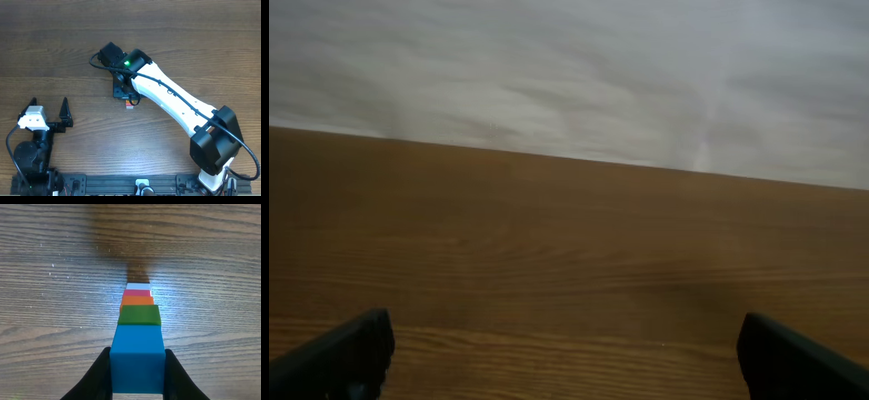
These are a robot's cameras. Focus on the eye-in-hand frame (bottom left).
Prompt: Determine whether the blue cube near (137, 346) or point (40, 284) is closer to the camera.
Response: the blue cube near (137, 346)

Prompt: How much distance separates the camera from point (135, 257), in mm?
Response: roughly 191mm

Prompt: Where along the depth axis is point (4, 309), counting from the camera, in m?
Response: roughly 0.223m

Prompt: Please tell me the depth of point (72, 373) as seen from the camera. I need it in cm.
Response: roughly 25.6cm

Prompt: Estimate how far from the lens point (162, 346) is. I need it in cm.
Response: roughly 8.5cm

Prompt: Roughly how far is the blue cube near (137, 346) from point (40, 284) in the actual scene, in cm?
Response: roughly 16.8cm

